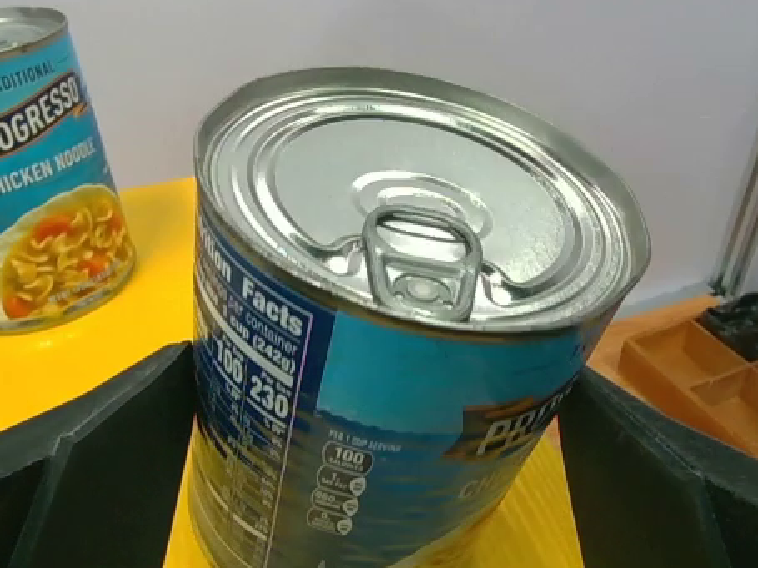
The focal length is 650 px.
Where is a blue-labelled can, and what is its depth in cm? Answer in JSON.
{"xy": [418, 259], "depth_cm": 10.1}
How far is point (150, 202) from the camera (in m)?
0.36
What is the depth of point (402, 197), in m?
0.12
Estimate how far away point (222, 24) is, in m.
0.50
